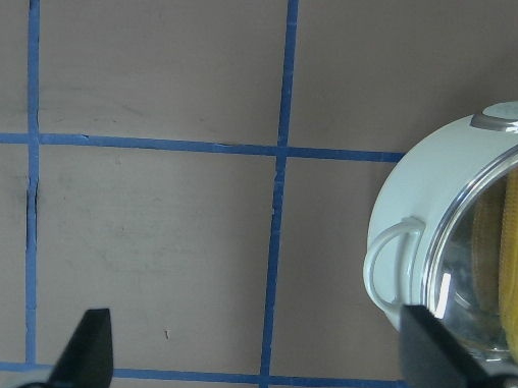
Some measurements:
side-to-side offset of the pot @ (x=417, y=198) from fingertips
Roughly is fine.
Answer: Right: 15 cm
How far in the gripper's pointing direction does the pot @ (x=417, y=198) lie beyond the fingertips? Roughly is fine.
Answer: 21 cm
